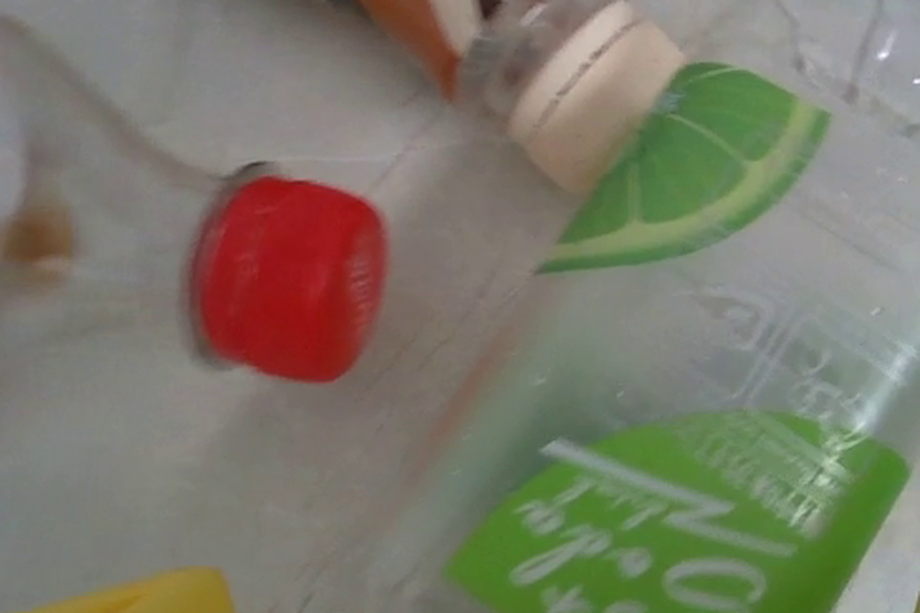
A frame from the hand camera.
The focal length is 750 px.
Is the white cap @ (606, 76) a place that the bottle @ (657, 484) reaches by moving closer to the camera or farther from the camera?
Farther
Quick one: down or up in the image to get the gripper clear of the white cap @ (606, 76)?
Down
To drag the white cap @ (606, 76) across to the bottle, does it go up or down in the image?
Down
